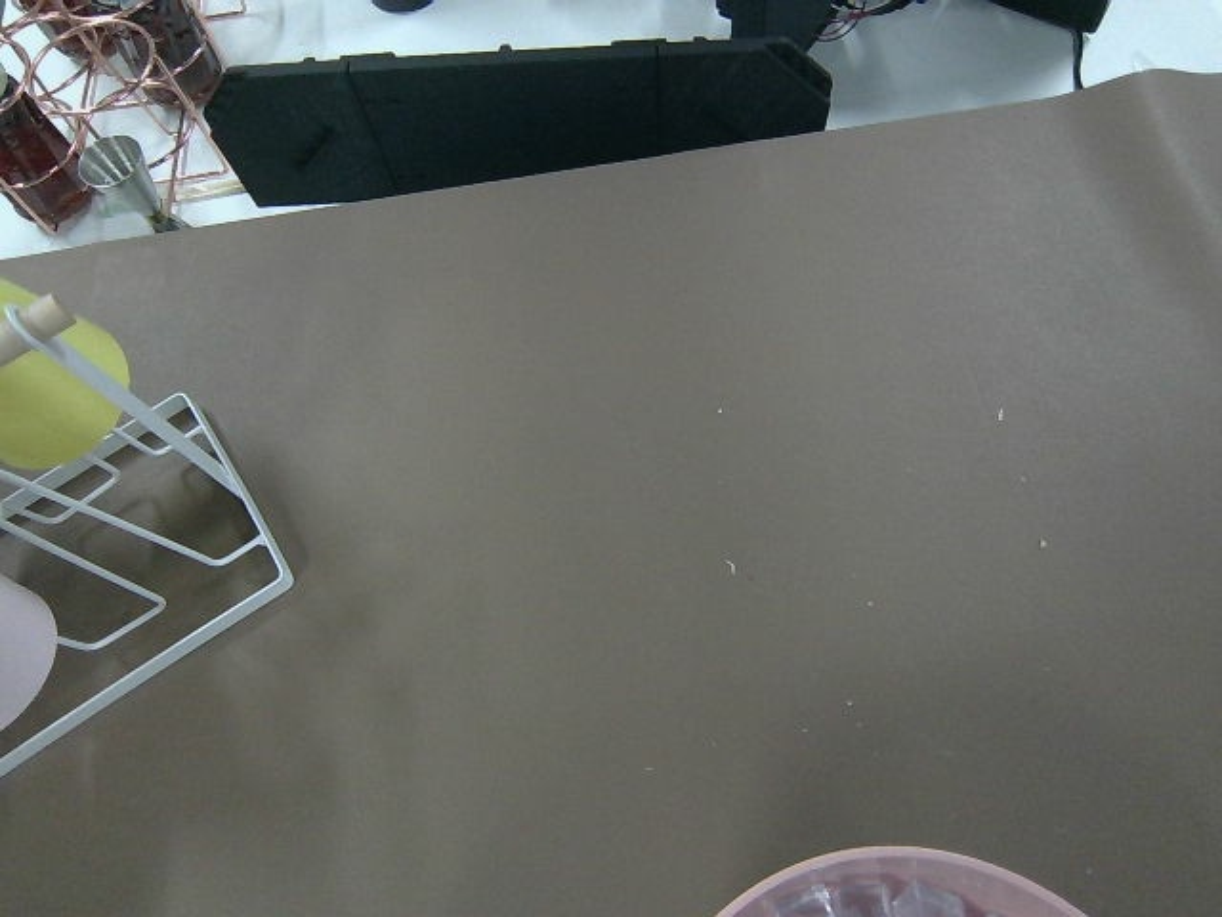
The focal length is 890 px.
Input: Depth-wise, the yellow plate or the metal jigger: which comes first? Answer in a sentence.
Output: It looks like the yellow plate is nearer.
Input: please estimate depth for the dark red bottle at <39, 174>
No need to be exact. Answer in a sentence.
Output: That's 0.62 m.
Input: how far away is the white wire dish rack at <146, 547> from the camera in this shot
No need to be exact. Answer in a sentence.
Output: It's 0.47 m away.
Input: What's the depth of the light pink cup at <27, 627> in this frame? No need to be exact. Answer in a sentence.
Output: It's about 0.36 m away.
